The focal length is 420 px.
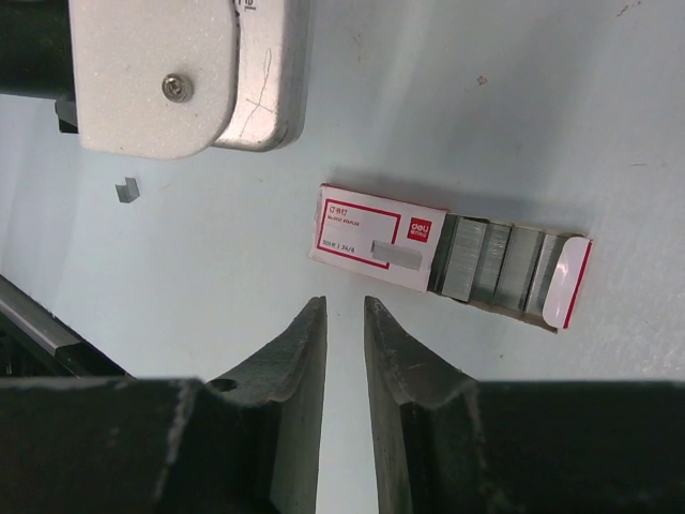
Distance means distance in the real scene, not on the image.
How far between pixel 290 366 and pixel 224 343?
7.44 inches

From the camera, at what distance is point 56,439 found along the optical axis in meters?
0.032

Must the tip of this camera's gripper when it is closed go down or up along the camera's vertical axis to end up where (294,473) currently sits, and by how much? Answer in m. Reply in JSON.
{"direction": "down", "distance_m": 0.018}

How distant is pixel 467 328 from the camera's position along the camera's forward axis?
0.624 feet

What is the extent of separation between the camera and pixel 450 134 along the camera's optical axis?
0.628 feet

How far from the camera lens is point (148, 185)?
0.288 m

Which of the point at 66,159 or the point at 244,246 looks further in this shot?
the point at 66,159

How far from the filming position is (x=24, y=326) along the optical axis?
366 millimetres

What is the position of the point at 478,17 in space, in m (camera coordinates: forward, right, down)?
(0.184, 0.058, -0.107)

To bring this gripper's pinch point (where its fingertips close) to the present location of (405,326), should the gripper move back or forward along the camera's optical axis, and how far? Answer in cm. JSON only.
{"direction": "forward", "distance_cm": 5.5}

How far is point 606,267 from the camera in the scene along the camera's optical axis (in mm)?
164

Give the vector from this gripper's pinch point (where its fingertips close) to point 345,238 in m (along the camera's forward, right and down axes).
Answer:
(0.057, 0.000, -0.027)

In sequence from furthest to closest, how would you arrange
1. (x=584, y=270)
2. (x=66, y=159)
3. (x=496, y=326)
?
(x=66, y=159) → (x=496, y=326) → (x=584, y=270)

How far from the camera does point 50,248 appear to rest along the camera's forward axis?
13.71 inches

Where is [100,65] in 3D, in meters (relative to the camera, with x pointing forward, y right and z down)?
(0.072, -0.043, -0.034)

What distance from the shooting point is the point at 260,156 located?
242 mm

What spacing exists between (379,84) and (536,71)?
72mm

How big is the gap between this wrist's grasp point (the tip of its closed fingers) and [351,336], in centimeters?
7.2

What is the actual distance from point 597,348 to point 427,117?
0.406 ft

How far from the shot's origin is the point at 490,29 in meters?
0.182

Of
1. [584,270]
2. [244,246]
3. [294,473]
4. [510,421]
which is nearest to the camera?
[510,421]

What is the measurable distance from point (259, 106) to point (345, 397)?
178mm

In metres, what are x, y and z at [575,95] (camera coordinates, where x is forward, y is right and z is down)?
(0.167, 0.092, -0.066)

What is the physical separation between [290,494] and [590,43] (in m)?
0.189

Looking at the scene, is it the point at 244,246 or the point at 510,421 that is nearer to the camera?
the point at 510,421

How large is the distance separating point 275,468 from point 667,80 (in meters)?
0.186

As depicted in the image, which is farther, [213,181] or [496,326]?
[213,181]
